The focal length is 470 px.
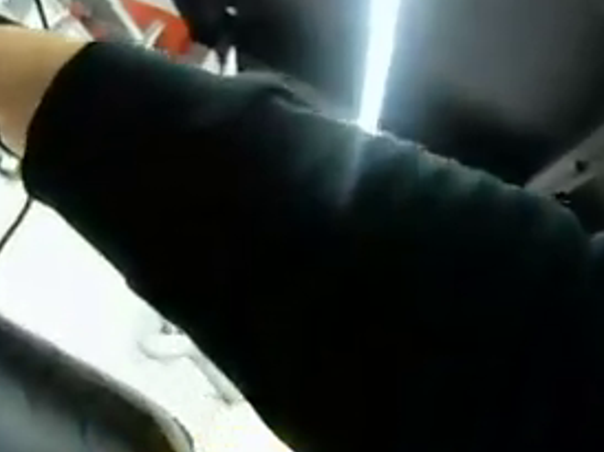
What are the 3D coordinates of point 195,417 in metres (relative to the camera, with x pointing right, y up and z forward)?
(-0.077, -0.146, 0.329)

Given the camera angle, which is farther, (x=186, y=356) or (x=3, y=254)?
(x=186, y=356)

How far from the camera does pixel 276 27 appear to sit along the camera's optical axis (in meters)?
4.115

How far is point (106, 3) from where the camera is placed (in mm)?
2793

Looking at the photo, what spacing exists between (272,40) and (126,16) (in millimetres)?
1743

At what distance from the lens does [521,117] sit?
3.364m

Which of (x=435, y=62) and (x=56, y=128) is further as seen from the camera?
(x=435, y=62)

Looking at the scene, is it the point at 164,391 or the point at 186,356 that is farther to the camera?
the point at 186,356

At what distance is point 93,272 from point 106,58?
414 mm

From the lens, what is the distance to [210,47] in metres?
5.109

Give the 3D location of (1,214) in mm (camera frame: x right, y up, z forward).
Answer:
(-332, 16, 444)

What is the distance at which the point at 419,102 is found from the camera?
13.504 feet

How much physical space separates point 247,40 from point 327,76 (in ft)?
2.932

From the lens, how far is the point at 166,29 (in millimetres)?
4434

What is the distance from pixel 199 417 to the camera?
13.15 inches

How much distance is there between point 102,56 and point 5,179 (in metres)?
0.621

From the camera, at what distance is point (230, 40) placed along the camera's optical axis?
15.696 ft

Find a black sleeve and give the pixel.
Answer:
(393, 320)
